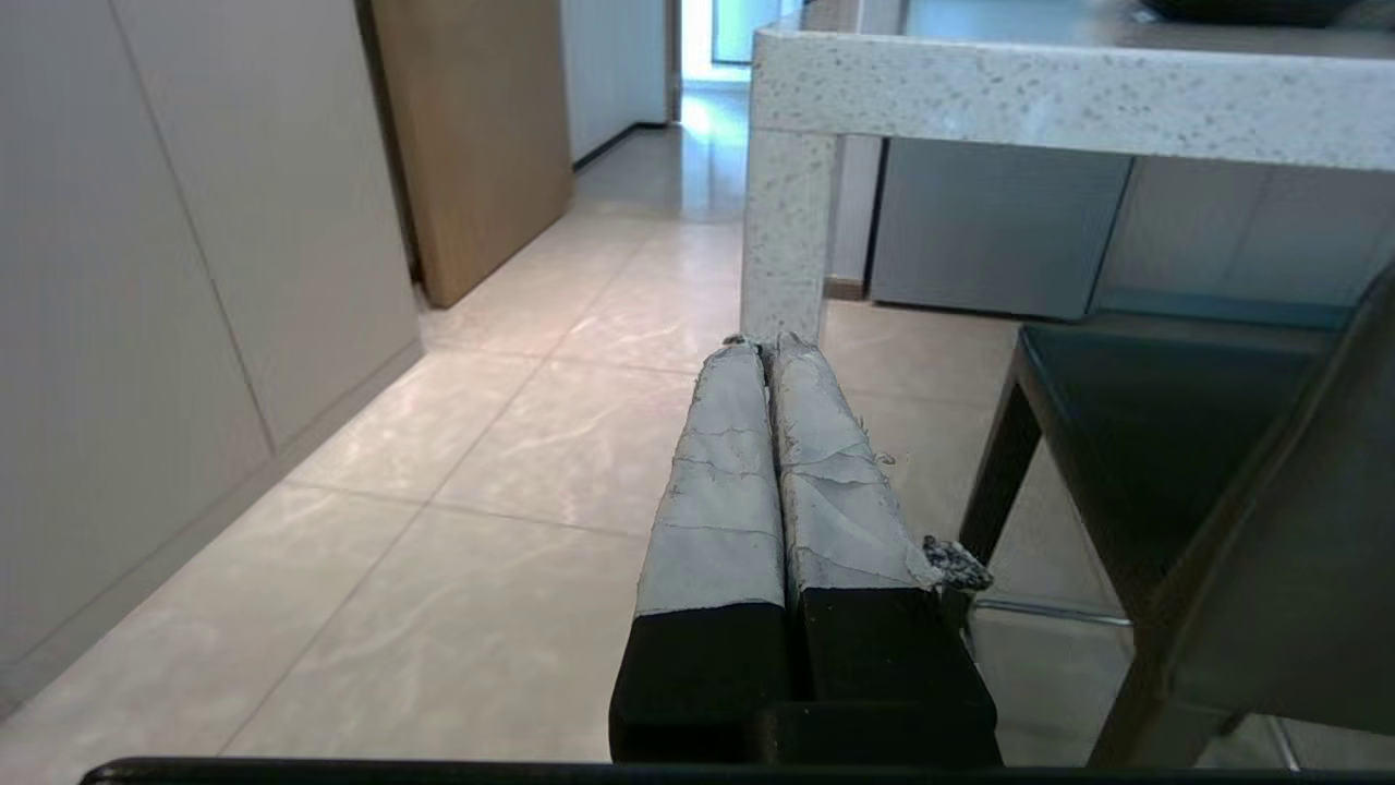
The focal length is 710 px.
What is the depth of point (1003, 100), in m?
0.29
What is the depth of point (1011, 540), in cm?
128.4
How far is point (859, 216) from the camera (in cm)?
209.1
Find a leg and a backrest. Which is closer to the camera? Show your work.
Leg: at (791, 170), depth ≈ 31.7 cm
Backrest: at (1281, 650), depth ≈ 35.8 cm
Compare the depths: 31.7 < 35.8
Answer: leg
